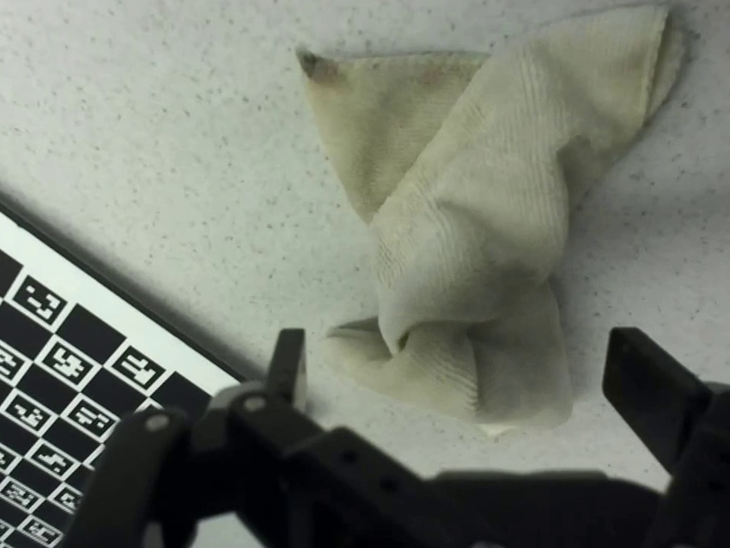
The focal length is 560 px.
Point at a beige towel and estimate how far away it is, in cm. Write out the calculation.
Position in the image: (480, 221)
Edge pixels: (491, 54), (529, 428)
Apparent size = sqrt((529 - 491)^2 + (428 - 54)^2) = 376 px
Actual size: about 14.4 cm
Depth = focal length * actual size / apparent size = 560 * 14.4 / 376 = 21.4 cm
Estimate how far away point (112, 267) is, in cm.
28.8
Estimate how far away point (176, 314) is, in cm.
30.1
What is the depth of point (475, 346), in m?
0.202
